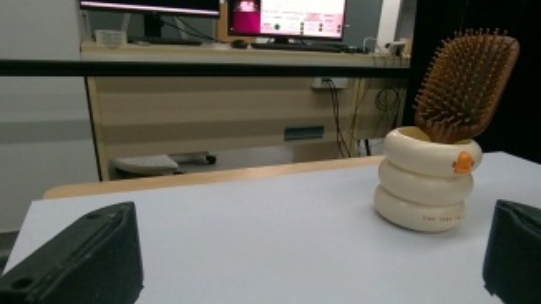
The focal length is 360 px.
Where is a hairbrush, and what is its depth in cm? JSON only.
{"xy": [470, 65], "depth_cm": 39.1}
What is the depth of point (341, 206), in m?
0.445
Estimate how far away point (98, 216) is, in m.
0.081
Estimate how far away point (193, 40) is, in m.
1.586
